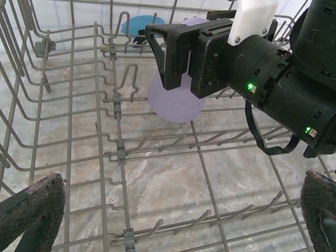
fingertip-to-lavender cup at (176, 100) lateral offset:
left: 8 millimeters
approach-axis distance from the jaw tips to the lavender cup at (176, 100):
218 millimeters
